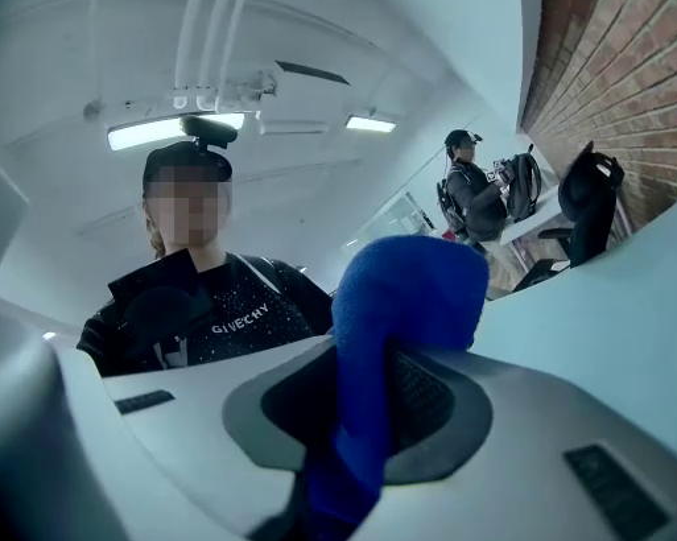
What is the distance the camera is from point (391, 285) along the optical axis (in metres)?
0.100

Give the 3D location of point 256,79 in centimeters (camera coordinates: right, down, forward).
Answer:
(-83.5, -174.4, 132.5)

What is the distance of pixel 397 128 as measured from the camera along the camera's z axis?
346.2 centimetres

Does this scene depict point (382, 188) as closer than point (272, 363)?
No

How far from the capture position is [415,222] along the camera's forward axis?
4.237 metres

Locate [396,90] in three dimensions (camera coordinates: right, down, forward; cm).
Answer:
(91.3, -298.0, 242.7)

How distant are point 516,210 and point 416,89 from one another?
322.7 cm

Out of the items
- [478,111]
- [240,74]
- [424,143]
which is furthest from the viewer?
[424,143]

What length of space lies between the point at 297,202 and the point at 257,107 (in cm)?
270.6

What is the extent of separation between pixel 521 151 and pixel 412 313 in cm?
437.0

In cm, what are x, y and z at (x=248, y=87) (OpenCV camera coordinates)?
(-85.8, -158.0, 127.9)

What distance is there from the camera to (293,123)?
191.9cm

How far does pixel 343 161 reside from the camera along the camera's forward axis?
369.0 centimetres

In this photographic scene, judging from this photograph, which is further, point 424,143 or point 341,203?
point 341,203

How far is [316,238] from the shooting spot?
479.1 cm

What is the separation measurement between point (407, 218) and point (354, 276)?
182.31 inches

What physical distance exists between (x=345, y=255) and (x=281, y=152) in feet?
10.141

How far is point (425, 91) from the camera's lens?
268.2 centimetres

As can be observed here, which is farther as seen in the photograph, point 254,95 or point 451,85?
point 451,85

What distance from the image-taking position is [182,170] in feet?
1.007

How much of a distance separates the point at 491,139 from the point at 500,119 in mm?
413

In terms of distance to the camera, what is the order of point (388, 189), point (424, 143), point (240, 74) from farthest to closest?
point (388, 189), point (424, 143), point (240, 74)

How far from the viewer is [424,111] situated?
3.045 m
